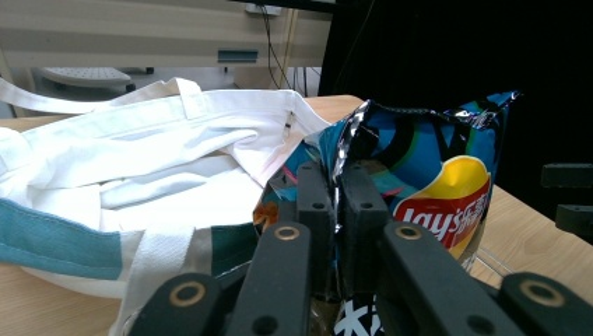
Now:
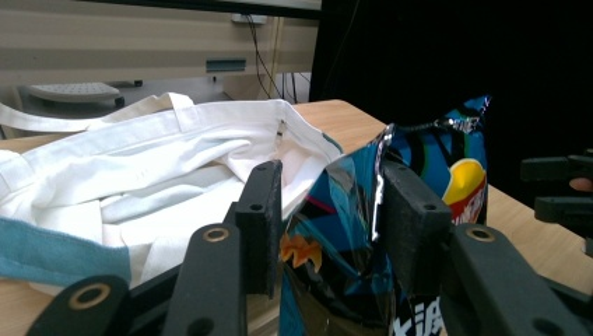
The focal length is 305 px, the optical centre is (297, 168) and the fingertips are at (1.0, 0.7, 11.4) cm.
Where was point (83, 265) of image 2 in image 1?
[71, 249]
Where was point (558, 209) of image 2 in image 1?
[583, 218]
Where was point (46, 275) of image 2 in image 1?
[33, 258]
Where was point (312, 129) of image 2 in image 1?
[322, 122]
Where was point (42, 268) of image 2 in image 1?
[28, 250]
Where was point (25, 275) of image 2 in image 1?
[12, 257]
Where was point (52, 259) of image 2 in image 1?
[40, 242]
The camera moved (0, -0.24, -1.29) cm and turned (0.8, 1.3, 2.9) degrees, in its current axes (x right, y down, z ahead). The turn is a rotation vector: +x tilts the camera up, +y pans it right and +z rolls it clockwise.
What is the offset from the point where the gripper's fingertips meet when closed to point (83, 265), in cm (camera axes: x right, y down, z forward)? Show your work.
In image 1: (71, 249)
Lens distortion: small
With the camera's turn undone = (71, 249) rotated by (-0.8, -1.3, -2.9) degrees = (64, 267)
Parallax in x = 64 - 83 = -19 px
Pixels from centre = 64 - 297 = -233 px
Depth = (focal length * move right - pixels from centre * move ahead) / parallax = (305 * 0 - (-233) * (-1.29)) / (-19) = (0 - 300.57) / (-19) = -300.57 / (-19) = 15.8 cm
Right of the camera = (x - centre x) * depth / focal length = (83 - 297) * 15.8 / 305 = -11.1 cm
Down from the camera = (y - centre y) * depth / focal length = (265 - 168) * 15.8 / 305 = 5.0 cm
From the fingertips = (right, down, depth) - fingertips = (-11.1, 5.0, 15.8) - (1.0, 0.7, 11.4) = (-12.1, 4.3, 4.4) cm
Between the fingers? no
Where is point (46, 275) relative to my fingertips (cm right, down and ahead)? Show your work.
In image 1: (33, 258)
Lens distortion: small
With the camera's turn undone = (33, 258) rotated by (-0.8, -1.3, -2.9) degrees = (25, 278)
Parallax in x = 25 - 46 = -21 px
Pixels from centre = 25 - 297 = -272 px
Depth = (focal length * move right - pixels from centre * move ahead) / parallax = (305 * 0 - (-272) * (-1.29)) / (-21) = (0 - 350.88) / (-21) = -350.88 / (-21) = 16.7 cm
Right of the camera ~ -13.9 cm
Down from the camera ~ 5.9 cm
From the fingertips = (right, down, depth) - fingertips = (-13.9, 5.9, 16.7) - (1.0, 0.7, 11.4) = (-14.9, 5.2, 5.3) cm
Between the fingers? no
